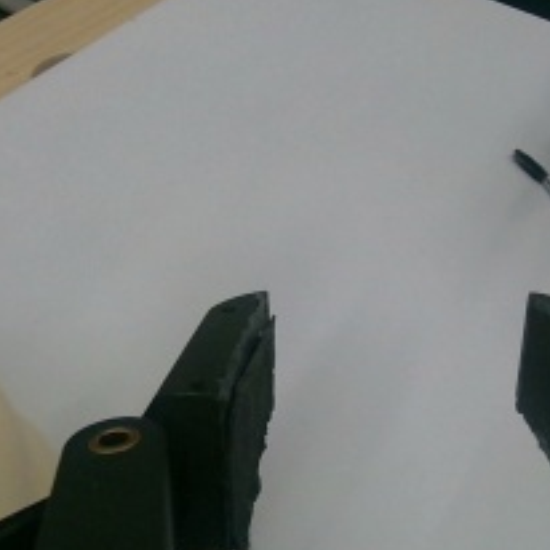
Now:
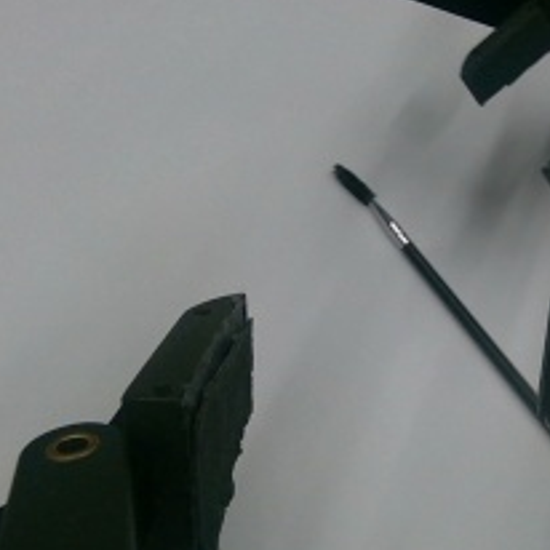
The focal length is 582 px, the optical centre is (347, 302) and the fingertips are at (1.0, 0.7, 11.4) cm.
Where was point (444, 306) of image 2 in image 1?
out of view
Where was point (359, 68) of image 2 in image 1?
[526, 82]
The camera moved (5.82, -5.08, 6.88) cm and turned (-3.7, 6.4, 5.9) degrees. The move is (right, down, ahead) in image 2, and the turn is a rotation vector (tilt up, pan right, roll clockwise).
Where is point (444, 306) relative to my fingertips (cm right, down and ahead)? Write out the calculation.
Match in image 1: out of view, so can't triangulate
Estimated depth: about 25.9 cm
Right of the camera = (x - centre x) * depth / focal length = (444 - 347) * 25.9 / 582 = 4.3 cm
Down from the camera = (y - centre y) * depth / focal length = (306 - 302) * 25.9 / 582 = 0.2 cm
Offset = (right, down, depth) - fingertips = (4.3, 0.2, 25.9) - (1.0, 0.7, 11.4) = (3.3, -0.5, 14.5) cm
Is that point where the fingertips would close? no
